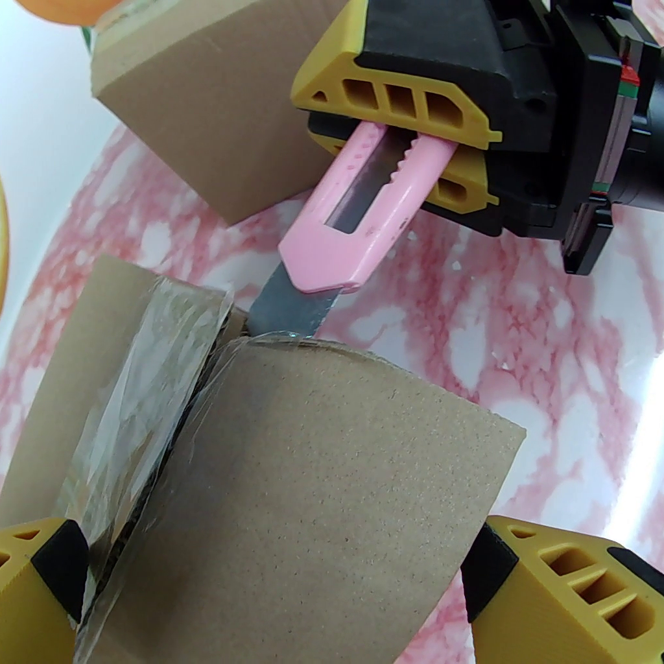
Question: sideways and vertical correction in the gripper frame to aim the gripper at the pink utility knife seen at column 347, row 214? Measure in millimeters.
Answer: Move 26 mm right and 61 mm up.

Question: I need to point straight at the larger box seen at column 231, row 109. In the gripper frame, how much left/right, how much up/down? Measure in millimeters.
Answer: The gripper should go 9 mm left and 94 mm up.

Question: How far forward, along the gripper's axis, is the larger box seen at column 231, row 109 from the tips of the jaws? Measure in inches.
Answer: Approximately 8.0 in.

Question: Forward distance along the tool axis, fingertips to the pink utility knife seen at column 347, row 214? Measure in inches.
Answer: The pink utility knife seen at column 347, row 214: 1.7 in.

